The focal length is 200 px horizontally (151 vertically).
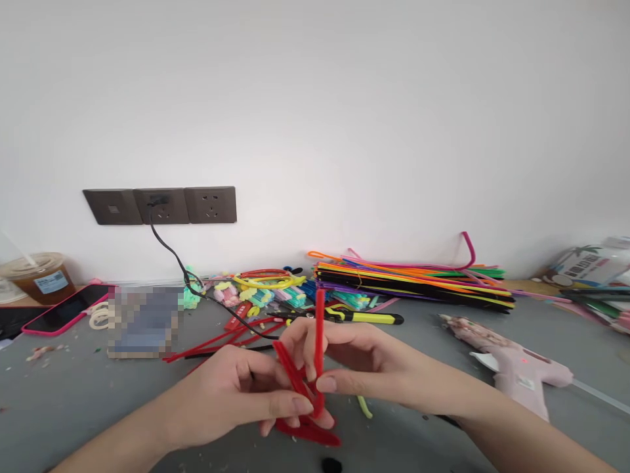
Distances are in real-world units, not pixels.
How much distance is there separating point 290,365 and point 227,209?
284 millimetres

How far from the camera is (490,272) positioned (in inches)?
20.03

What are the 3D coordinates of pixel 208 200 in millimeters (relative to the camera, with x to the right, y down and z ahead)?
(-170, -80, 303)

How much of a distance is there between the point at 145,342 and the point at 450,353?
1.358 feet

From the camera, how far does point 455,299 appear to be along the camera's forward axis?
0.445 metres

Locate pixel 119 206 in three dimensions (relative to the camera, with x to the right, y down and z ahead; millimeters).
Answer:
(-322, -71, 259)

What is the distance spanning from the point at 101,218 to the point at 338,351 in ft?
1.405

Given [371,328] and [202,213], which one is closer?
[371,328]

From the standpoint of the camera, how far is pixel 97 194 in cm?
23.6

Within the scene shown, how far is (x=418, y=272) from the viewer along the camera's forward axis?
18.93 inches

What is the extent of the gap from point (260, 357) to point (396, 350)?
0.351ft

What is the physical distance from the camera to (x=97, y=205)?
0.792ft

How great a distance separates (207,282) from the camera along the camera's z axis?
37.3cm

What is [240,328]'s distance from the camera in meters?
0.295

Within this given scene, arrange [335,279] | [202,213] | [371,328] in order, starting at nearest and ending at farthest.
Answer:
[371,328] < [202,213] < [335,279]

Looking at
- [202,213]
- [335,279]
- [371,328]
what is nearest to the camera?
[371,328]

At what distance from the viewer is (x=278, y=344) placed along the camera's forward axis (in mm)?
174

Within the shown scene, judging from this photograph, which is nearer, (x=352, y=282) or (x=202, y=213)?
(x=202, y=213)

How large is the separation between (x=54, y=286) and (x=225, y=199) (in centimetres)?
40.7

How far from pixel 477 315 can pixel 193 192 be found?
525 millimetres

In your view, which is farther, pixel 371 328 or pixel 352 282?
pixel 352 282

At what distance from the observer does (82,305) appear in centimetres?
30.6

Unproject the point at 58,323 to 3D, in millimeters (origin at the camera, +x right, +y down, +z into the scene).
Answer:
(-515, 245, 267)
